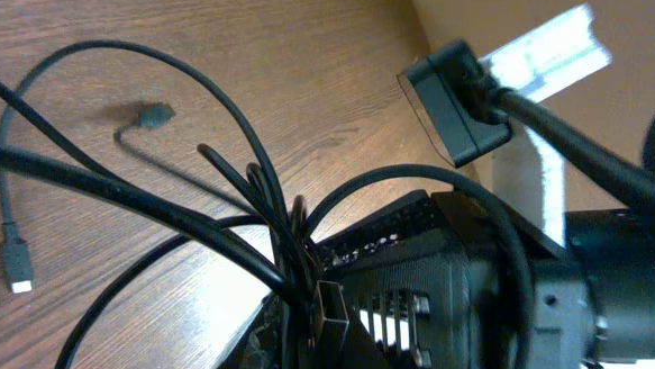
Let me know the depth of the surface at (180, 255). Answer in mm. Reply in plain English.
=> Looking through the camera, the surface at (180, 255) is about 278 millimeters away.
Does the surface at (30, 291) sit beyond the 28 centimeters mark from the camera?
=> No.
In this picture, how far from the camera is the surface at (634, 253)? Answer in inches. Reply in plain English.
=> The camera sees the surface at (634, 253) at a depth of 4.9 inches.
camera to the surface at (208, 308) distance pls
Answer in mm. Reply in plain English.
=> The depth of the surface at (208, 308) is 287 millimeters.
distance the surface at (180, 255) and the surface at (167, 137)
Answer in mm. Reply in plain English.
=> A string stretched from the surface at (180, 255) to the surface at (167, 137) would measure 94 millimeters.
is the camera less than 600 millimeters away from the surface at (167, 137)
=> Yes.
